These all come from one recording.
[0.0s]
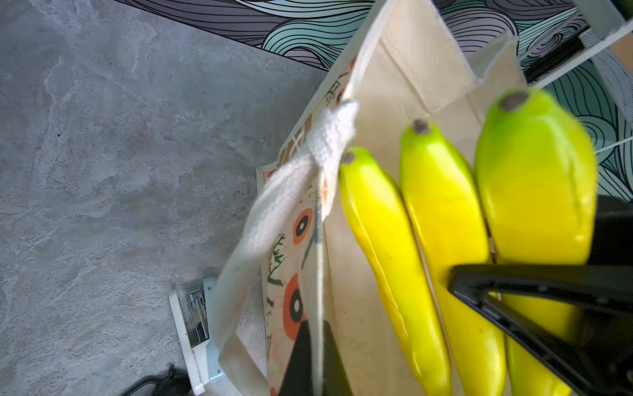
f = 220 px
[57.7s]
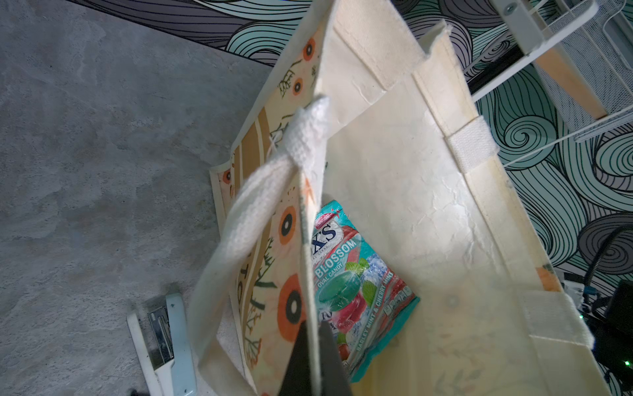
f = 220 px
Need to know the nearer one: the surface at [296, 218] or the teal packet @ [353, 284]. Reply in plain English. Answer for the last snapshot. Depth-wise, of the surface at [296, 218] and the teal packet @ [353, 284], the nearer is the surface at [296, 218].
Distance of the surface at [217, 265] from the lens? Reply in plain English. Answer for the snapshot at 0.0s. The camera sees the surface at [217, 265] at a depth of 11.8 inches.
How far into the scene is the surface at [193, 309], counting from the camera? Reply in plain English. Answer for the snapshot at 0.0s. As far as I can tell, the surface at [193, 309] is 10.3 inches from the camera.
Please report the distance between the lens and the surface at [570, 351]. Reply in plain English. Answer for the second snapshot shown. The camera is separated from the surface at [570, 351] by 7.3 inches.
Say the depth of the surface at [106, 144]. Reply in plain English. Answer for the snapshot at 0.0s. The z-distance from the camera to the surface at [106, 144] is 11.5 inches.
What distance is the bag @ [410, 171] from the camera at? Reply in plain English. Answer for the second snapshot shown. Looking through the camera, the bag @ [410, 171] is about 9.5 inches away.
